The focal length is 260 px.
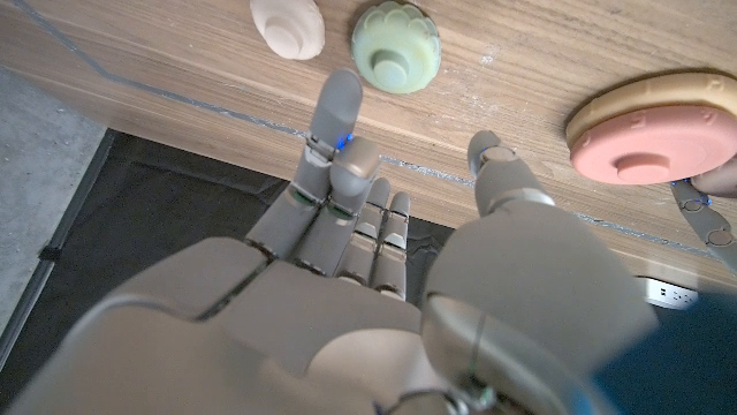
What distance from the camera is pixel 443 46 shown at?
17.8 cm

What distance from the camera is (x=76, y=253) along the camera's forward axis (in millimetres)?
525

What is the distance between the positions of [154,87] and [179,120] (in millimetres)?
94

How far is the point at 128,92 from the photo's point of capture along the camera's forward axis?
1.201ft

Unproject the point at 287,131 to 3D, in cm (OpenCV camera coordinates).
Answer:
(-11.9, -10.9, 35.9)

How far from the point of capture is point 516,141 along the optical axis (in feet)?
0.839

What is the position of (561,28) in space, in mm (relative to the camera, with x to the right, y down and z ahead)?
(109, -101, 149)

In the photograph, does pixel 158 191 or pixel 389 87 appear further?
pixel 158 191

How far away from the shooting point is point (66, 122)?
499mm

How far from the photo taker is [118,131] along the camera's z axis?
57.0 centimetres

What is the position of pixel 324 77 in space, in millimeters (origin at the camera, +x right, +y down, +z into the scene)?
(-45, -119, 238)

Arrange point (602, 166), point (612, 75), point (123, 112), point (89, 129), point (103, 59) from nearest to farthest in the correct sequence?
point (612, 75) < point (602, 166) < point (103, 59) < point (123, 112) < point (89, 129)

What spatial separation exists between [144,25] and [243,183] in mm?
363

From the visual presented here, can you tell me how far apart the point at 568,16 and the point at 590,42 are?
0.93 inches

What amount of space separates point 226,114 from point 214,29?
159 millimetres

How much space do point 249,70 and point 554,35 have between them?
10.02 inches

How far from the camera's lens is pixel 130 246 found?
0.534 metres

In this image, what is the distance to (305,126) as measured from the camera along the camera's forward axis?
330mm

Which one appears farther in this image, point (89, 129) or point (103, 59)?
point (89, 129)

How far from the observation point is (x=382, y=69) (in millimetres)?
176

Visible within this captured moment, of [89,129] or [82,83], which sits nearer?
[82,83]

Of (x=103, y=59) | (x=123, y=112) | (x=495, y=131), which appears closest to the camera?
(x=495, y=131)

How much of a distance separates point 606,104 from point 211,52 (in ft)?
1.074
